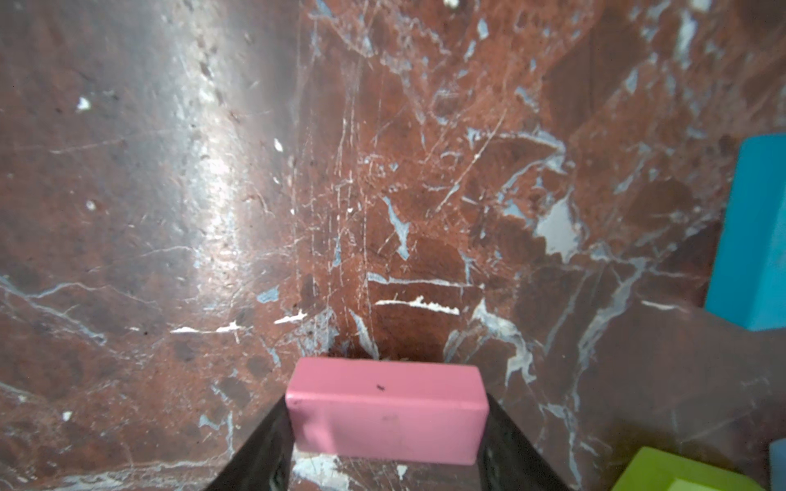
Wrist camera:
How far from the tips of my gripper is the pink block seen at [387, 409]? 0.015 metres in a straight line.
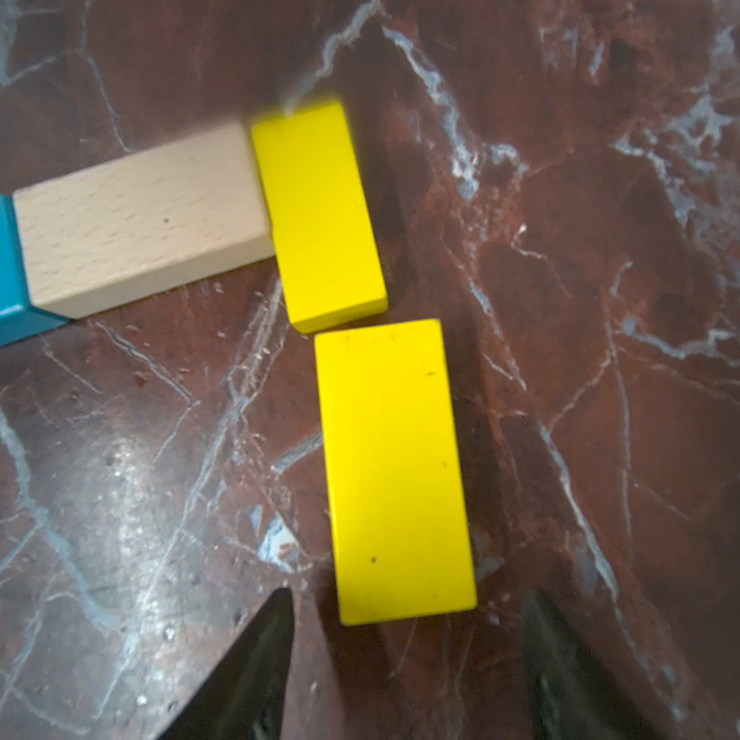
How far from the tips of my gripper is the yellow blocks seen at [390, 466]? 0.029 metres in a straight line.
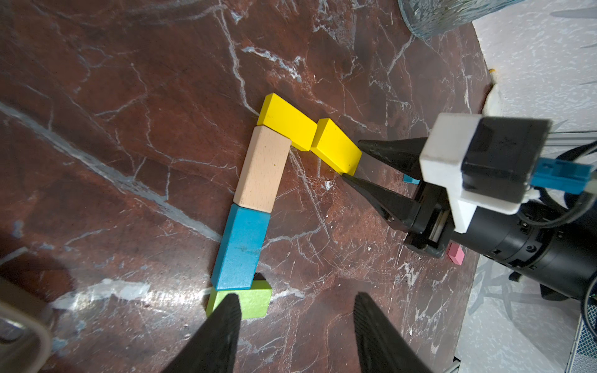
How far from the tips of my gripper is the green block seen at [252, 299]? 0.096 metres in a straight line.
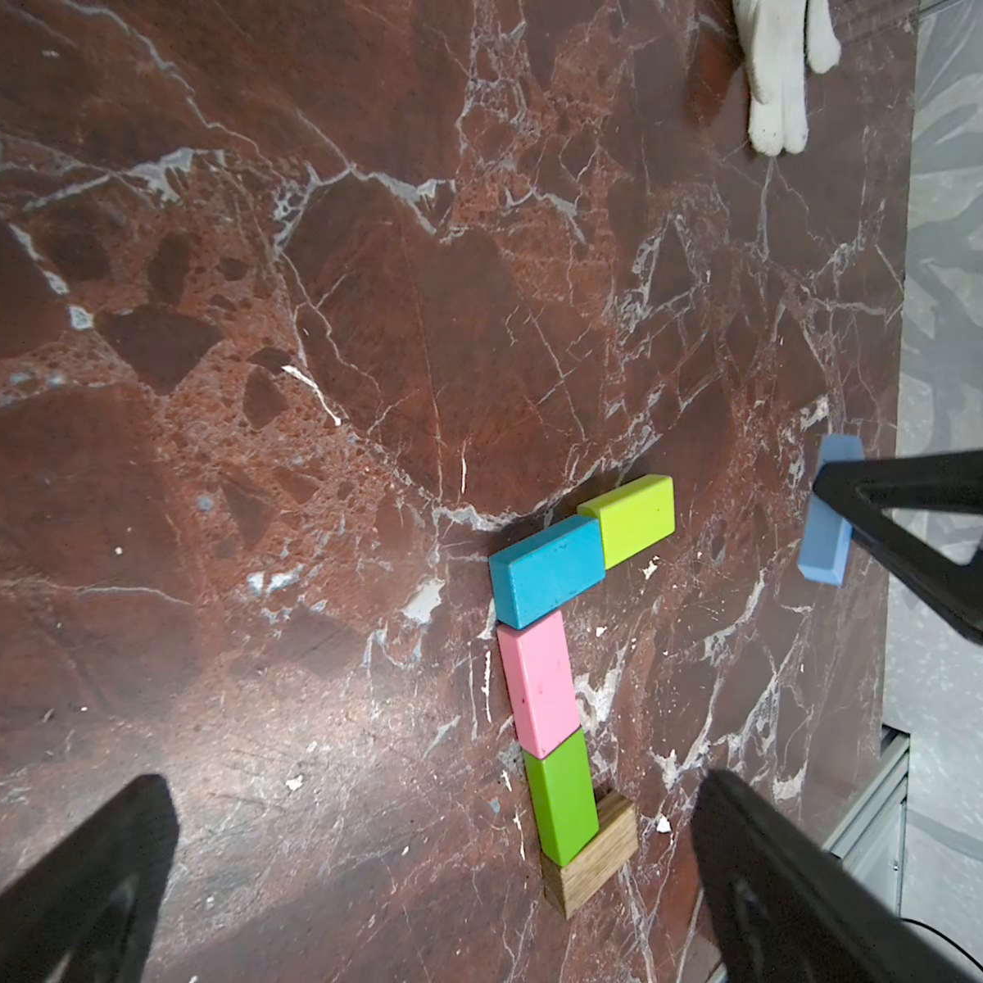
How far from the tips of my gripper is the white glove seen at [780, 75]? 0.435 metres in a straight line.
